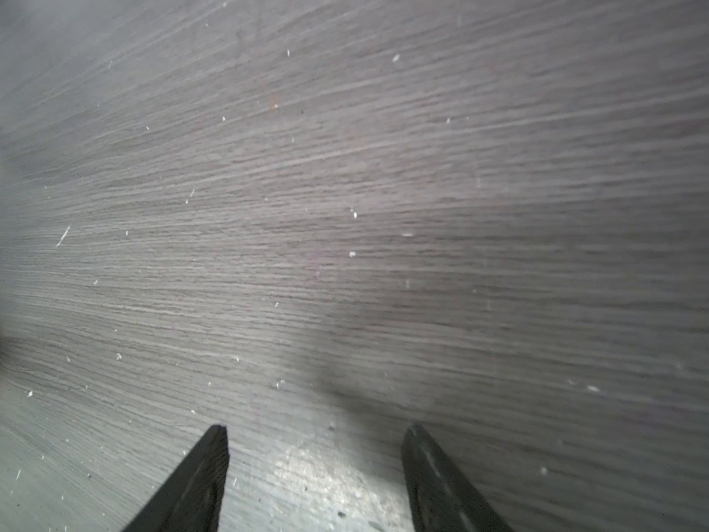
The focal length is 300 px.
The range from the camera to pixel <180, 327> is 14.6 centimeters.
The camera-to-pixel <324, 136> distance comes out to 12.6 centimeters.
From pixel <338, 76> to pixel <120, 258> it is 16.2 centimeters.
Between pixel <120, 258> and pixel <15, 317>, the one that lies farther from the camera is pixel <15, 317>.
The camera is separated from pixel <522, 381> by 9.4 centimeters.
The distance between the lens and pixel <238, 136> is 14.4 centimeters.
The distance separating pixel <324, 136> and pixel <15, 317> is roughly 30.4 centimeters.
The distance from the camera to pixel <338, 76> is 12.7 centimeters.
